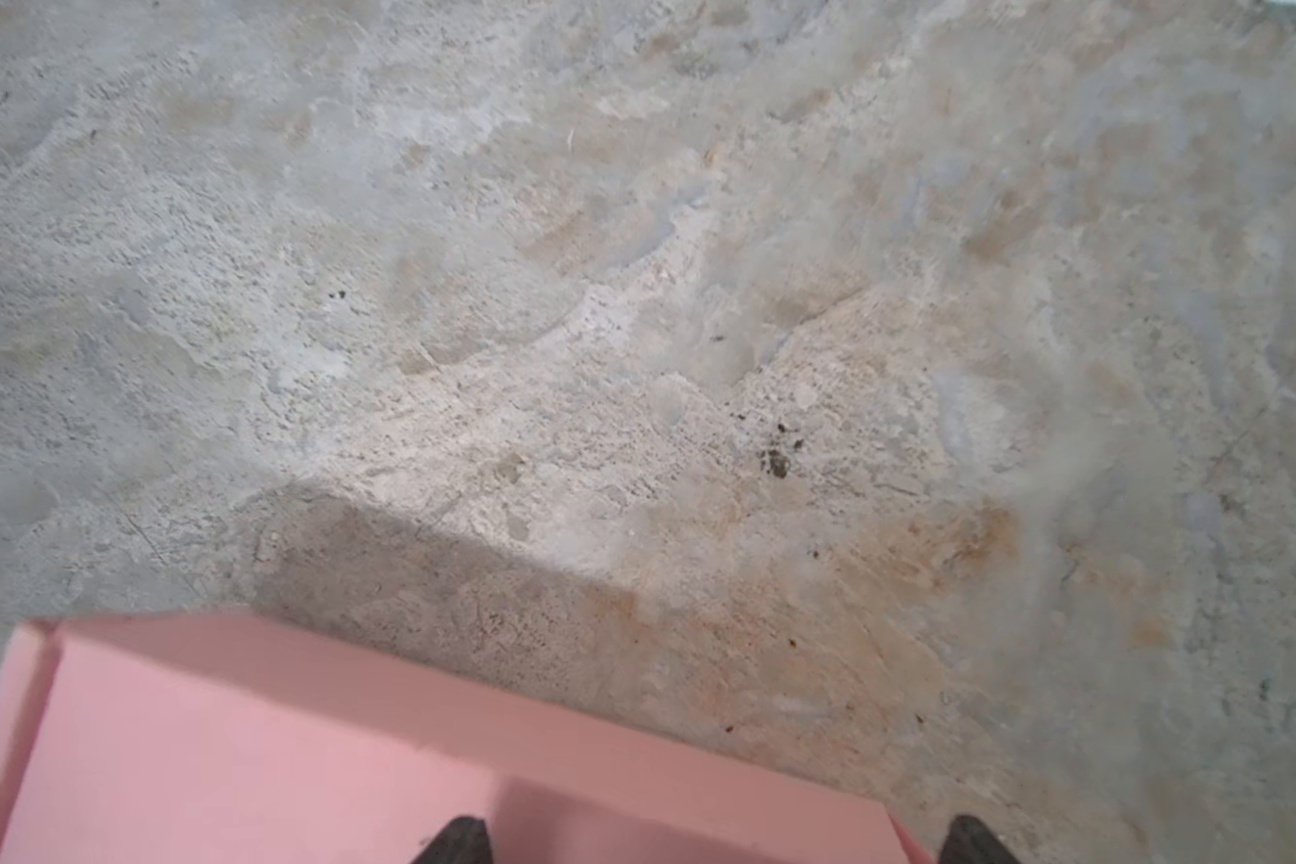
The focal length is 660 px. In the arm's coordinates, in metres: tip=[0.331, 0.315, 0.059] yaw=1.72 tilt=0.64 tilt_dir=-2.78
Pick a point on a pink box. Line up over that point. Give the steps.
Pink box: pixel (215, 774)
Where the gripper would land: (693, 854)
Offset right in the image: about -0.079 m
Offset up in the image: about 0.009 m
Image right, in the arm's axes = (cos(yaw), sin(yaw)) = (cos(1.72), sin(1.72)) = (-0.149, 0.989)
Image up, in the arm's axes = (-sin(yaw), cos(yaw)) = (-0.989, -0.149)
Move = offset right * image right + offset up * image up = -0.079 * (-0.149, 0.989) + 0.009 * (-0.989, -0.149) = (0.003, -0.079) m
New position = tip + move = (0.331, 0.315) + (0.003, -0.079) = (0.334, 0.236) m
Length of the move = sqrt(0.003^2 + (-0.079)^2) = 0.079 m
Lined up already (within 0.02 m)? 0.079 >= 0.02, so no
